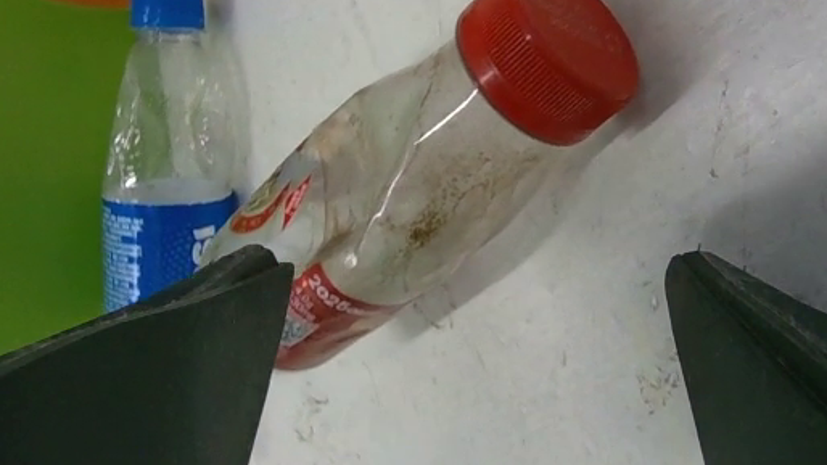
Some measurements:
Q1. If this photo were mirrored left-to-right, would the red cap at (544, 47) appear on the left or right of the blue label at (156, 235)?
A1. left

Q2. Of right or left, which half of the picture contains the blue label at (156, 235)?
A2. left

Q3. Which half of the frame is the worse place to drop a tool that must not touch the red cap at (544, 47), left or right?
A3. right

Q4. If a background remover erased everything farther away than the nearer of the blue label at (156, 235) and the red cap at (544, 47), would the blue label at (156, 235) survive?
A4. no

